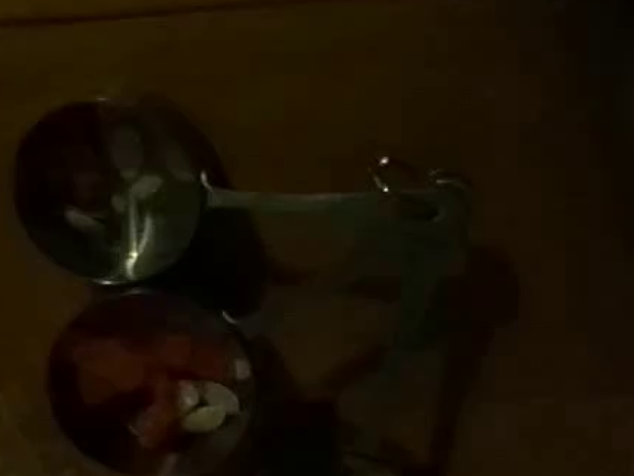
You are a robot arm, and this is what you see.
Looking at this photo, what's the depth of the point at (319, 394)? A rough figure will do. Write numbers in words. Sixteen inches.
What is the distance between the camera and the point at (167, 150)? A rough figure will do. Write numbers in words. Fifteen inches.
How much distance lies between the point at (415, 145) and the point at (319, 394), point to point? A rough figure will do. Write numbers in words. Four inches.
Next, the distance between the point at (167, 150) and the point at (271, 10). A rough figure will do. Write numbers in words. Two inches.
